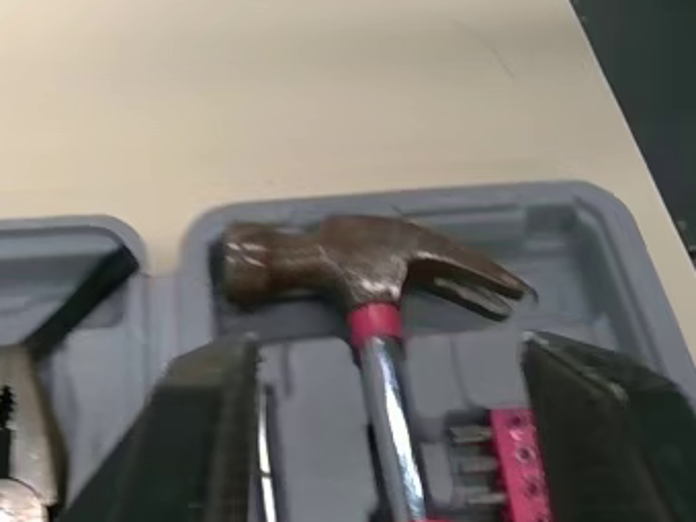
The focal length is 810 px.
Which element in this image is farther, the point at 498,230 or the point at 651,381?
the point at 498,230

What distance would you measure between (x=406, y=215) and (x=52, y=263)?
0.303 feet

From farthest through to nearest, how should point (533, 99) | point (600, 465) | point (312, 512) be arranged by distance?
point (533, 99), point (312, 512), point (600, 465)

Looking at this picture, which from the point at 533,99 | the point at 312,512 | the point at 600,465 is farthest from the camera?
the point at 533,99

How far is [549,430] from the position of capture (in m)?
0.090

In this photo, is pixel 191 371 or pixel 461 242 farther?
pixel 461 242

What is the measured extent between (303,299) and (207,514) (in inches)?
5.52

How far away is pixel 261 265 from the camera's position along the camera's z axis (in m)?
0.198

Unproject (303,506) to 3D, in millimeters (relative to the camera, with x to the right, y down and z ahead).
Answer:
(-10, 53, 173)

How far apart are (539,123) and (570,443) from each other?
0.189 meters

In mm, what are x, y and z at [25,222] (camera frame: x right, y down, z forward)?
(-82, -10, 203)

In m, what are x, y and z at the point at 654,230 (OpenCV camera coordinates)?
(0.090, -0.009, 0.240)

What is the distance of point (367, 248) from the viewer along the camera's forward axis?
0.663 feet

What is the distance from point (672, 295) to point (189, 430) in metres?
0.187

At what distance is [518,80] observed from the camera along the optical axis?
0.886ft

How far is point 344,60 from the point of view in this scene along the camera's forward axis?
0.885 ft

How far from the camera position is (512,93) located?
266 mm

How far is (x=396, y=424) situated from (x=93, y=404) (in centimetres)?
6.9

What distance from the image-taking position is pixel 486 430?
187 millimetres

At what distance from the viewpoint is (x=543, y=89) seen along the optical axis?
0.882ft

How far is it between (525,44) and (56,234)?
0.169 meters

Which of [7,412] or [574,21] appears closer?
[7,412]

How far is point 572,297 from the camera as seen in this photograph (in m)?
0.215
